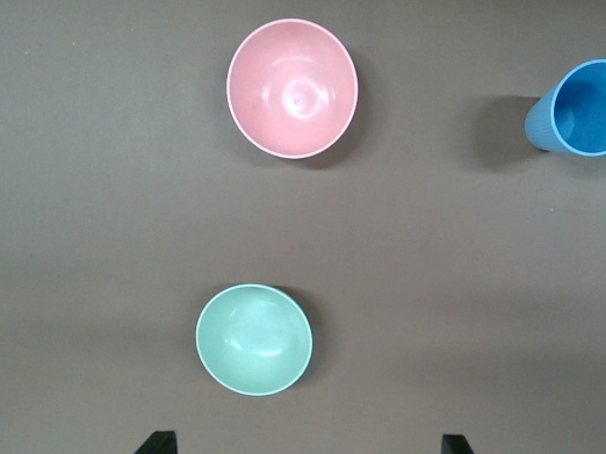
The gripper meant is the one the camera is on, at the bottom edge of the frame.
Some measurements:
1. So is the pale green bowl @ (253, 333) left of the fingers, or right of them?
Left
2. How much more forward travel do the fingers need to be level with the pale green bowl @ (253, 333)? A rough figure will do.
0.40 meters
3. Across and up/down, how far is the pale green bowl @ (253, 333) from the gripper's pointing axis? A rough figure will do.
0.10 meters to the left / 0.05 meters down
